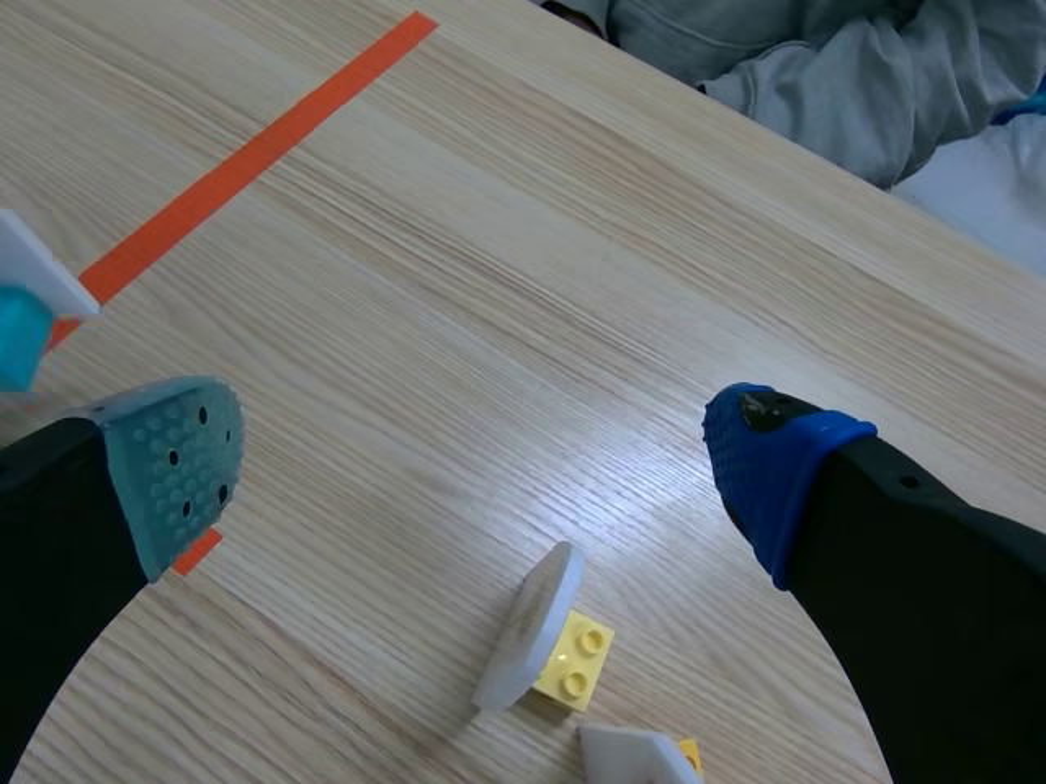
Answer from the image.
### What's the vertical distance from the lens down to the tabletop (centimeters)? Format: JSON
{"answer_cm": 27.4}

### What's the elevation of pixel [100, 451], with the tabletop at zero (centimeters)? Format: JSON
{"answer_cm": 18.8}

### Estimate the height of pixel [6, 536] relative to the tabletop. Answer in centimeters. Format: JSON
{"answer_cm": 19.5}

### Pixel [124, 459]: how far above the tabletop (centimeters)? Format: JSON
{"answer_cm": 18.3}

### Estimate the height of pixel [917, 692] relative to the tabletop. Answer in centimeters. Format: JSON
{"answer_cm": 20.1}

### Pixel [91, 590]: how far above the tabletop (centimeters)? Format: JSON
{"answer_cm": 17.9}

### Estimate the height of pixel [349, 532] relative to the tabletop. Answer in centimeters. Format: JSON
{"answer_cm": 0.0}

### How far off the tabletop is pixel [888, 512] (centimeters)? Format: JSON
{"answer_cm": 20.7}

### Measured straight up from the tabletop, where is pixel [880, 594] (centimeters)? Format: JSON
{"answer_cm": 20.0}

